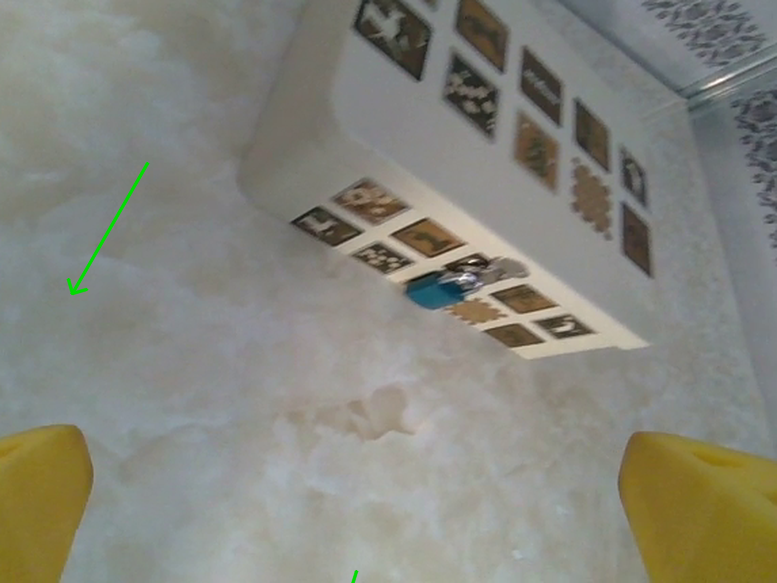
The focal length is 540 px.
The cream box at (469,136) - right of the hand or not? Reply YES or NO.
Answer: YES
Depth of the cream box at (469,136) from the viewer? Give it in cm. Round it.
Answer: It's about 25 centimeters away.
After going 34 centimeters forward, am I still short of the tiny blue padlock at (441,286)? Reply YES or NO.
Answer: NO
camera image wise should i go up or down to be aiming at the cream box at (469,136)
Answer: That's a move up.
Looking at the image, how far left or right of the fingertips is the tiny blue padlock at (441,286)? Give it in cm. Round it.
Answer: Best guess: 5 centimeters right.
